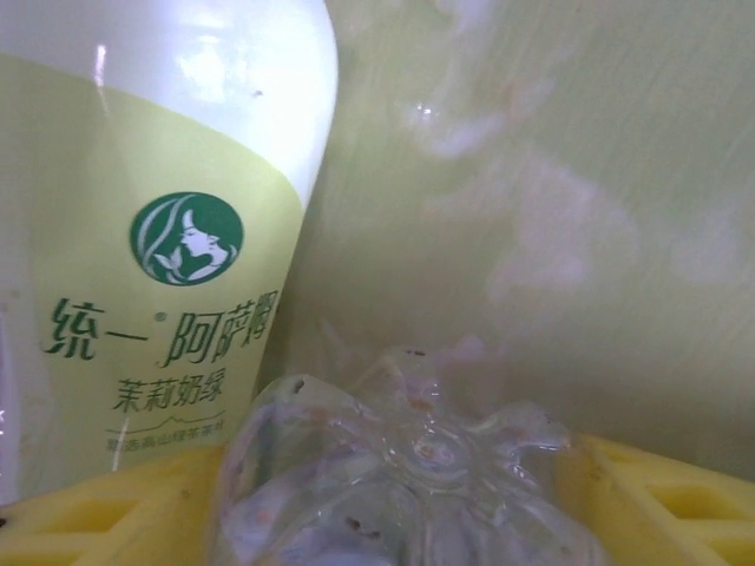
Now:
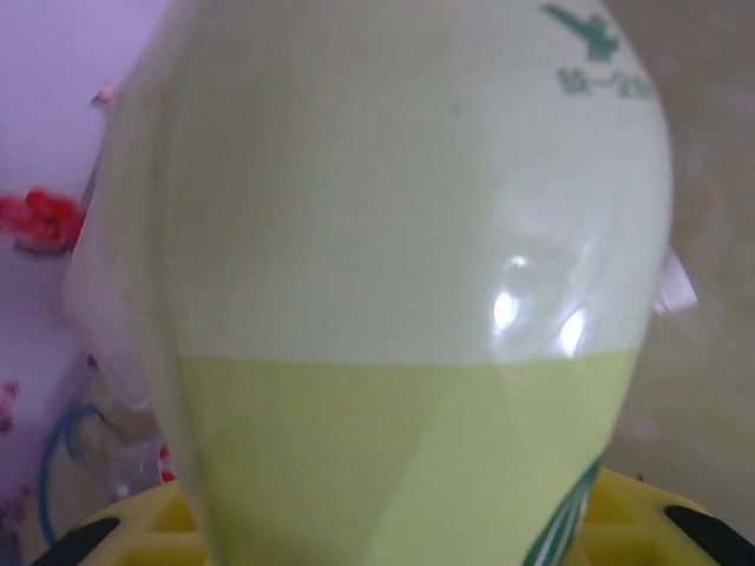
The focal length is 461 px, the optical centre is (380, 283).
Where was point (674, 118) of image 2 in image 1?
out of view
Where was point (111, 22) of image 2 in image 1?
out of view
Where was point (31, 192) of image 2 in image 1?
out of view
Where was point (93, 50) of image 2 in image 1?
out of view
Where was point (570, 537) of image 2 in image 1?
on the gripper
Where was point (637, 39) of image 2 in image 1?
out of view
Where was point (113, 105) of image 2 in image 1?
out of view
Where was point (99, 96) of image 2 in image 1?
out of view
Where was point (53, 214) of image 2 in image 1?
out of view
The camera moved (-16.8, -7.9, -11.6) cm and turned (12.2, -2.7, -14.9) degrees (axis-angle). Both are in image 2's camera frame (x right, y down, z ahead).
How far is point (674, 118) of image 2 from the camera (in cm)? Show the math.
Same point in image 1: out of view, so can't triangulate
Estimated depth ~ 25.5 cm
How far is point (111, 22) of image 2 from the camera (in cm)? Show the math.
Same point in image 1: out of view, so can't triangulate
Estimated depth ~ 41.9 cm
